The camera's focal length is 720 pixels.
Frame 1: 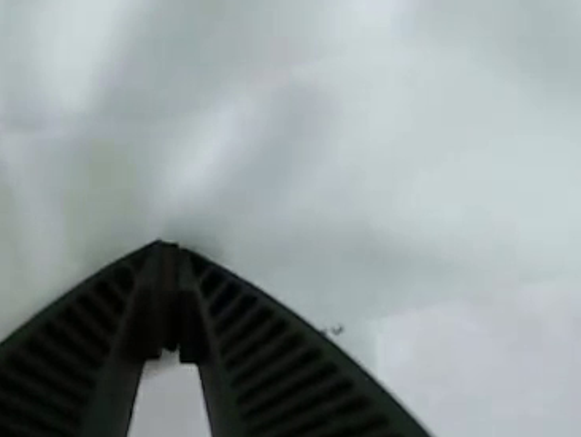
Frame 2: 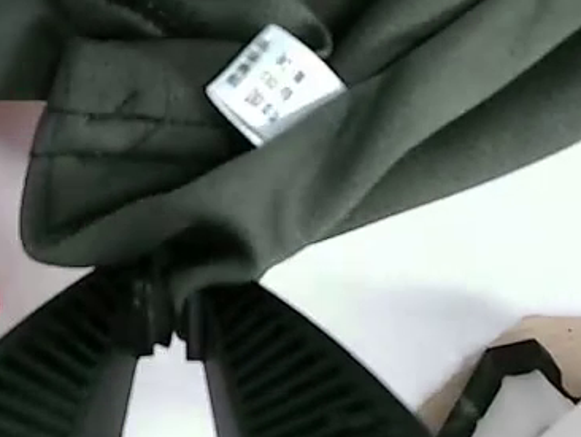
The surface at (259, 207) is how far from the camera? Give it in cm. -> 13.2 cm.
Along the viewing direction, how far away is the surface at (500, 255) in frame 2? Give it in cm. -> Roughly 19.1 cm from the viewpoint.
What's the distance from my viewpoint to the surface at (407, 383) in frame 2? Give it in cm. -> Approximately 20.9 cm.
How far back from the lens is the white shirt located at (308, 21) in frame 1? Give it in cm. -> 11.3 cm.
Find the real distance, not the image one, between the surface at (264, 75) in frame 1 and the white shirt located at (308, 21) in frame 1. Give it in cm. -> It comes to 1.1 cm.
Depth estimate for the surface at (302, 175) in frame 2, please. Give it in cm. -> Roughly 13.6 cm.
